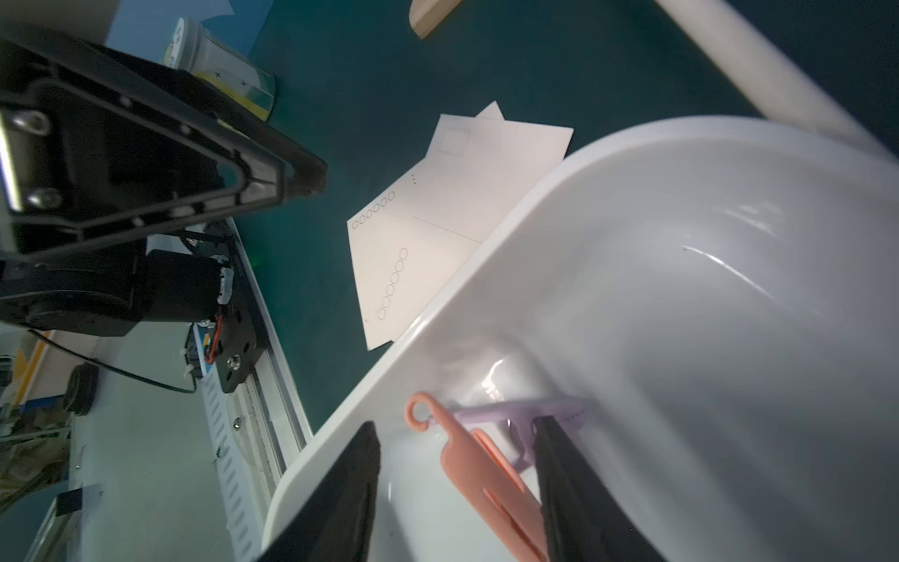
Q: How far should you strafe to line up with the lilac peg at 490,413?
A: right: 1.8 centimetres
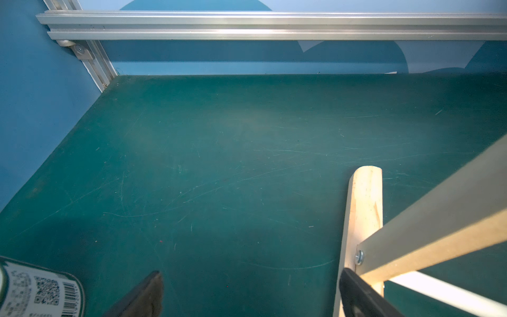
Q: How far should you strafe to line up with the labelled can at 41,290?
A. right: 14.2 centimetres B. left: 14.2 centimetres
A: B
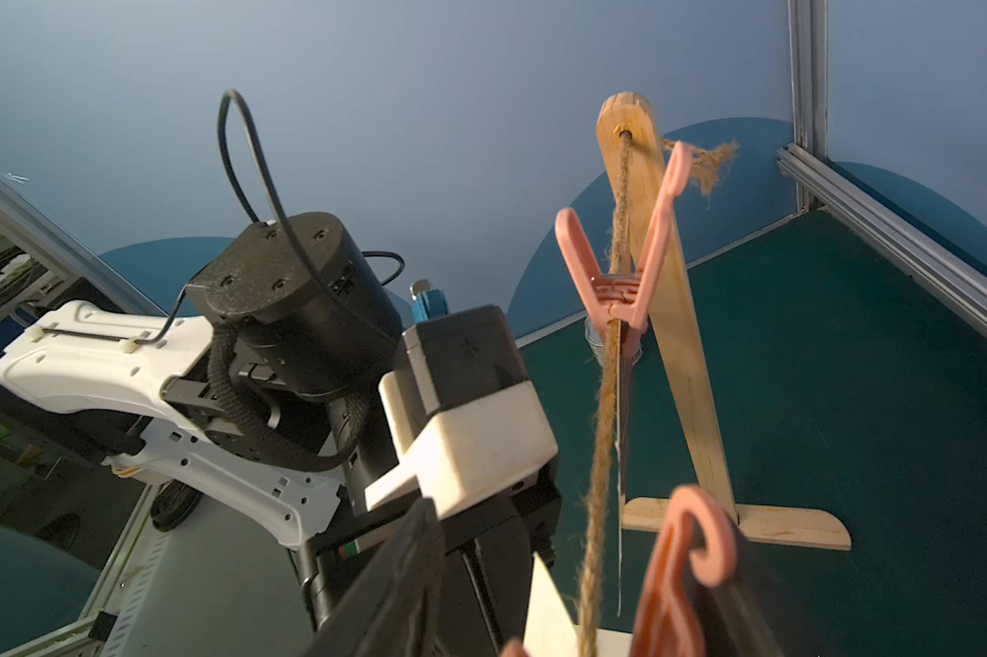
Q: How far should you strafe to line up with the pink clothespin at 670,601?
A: right: 1.9 centimetres
